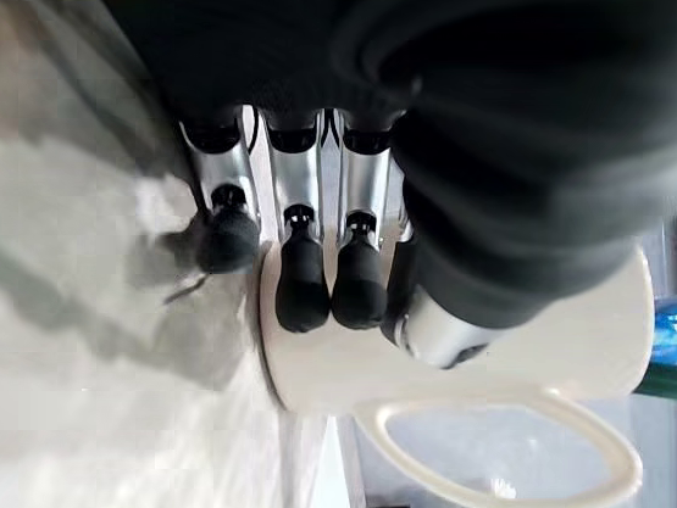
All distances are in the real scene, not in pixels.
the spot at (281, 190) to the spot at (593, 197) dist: 9.1 centimeters
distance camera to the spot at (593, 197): 5.8 centimeters
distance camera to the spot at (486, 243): 7.0 centimeters
